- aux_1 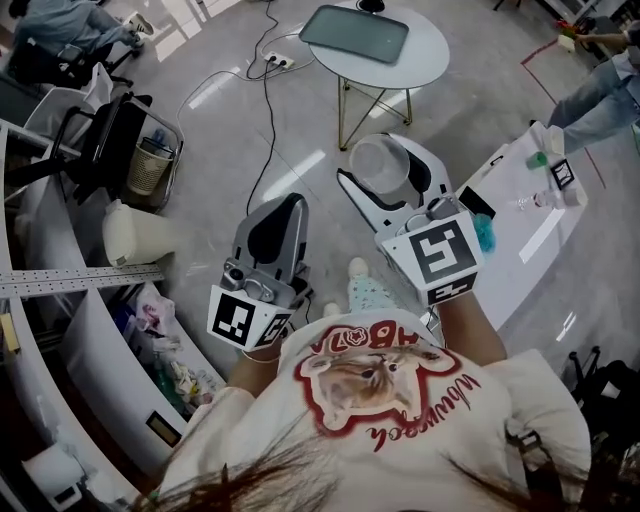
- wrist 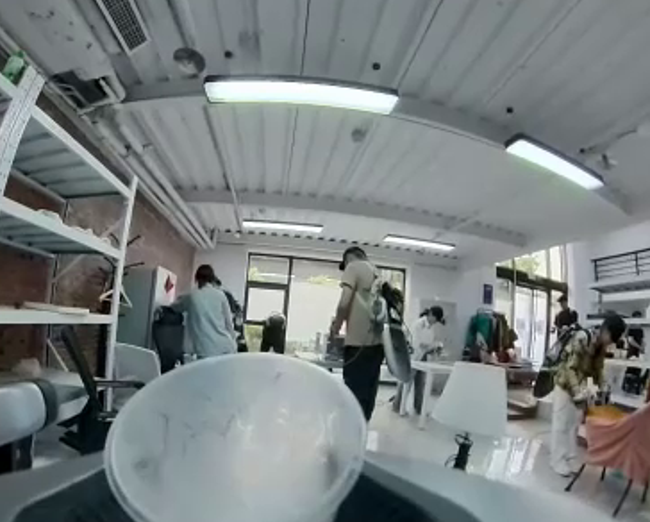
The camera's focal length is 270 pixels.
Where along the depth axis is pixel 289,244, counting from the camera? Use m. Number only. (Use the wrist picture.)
5.70
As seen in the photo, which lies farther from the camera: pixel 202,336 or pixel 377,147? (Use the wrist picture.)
pixel 377,147
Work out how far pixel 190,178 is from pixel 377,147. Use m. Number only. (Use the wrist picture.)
2.39
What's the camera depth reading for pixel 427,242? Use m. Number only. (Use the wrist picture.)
4.52
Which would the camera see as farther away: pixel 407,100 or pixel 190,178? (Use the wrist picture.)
pixel 190,178
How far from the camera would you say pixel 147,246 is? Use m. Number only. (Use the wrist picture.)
3.08
